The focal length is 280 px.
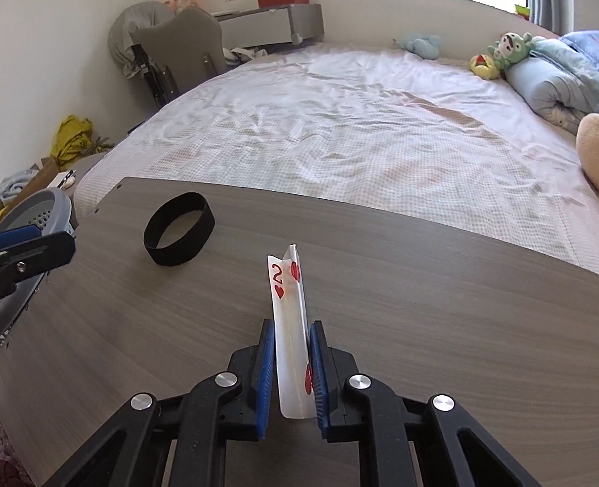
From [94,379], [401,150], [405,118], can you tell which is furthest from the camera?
[405,118]

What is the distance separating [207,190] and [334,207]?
0.382ft

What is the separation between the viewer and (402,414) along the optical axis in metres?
0.060

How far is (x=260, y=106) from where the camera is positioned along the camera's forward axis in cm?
62.3

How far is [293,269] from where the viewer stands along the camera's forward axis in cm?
13.8

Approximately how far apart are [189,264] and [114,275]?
73mm

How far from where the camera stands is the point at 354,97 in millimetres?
612

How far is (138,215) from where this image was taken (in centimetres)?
23.1

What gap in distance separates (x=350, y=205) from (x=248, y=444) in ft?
0.554

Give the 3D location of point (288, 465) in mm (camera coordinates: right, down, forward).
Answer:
(-4, 101, 95)

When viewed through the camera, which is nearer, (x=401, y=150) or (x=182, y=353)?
(x=182, y=353)

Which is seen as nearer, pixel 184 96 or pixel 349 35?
pixel 184 96

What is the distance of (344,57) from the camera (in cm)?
98.2

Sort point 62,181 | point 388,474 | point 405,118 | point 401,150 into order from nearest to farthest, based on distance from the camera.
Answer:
point 388,474 → point 401,150 → point 405,118 → point 62,181

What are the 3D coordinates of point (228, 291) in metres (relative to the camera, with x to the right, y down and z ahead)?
(-0.044, 0.029, 0.164)

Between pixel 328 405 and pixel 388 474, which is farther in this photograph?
pixel 328 405

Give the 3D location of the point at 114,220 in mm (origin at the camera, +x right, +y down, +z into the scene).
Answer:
(-188, -27, 234)

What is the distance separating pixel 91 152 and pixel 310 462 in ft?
5.094

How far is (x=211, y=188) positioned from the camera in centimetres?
23.9

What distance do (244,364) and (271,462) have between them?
6.1 centimetres

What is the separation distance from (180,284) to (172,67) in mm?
1426

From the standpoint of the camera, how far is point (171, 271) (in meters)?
0.179

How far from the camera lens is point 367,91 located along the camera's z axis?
2.104ft
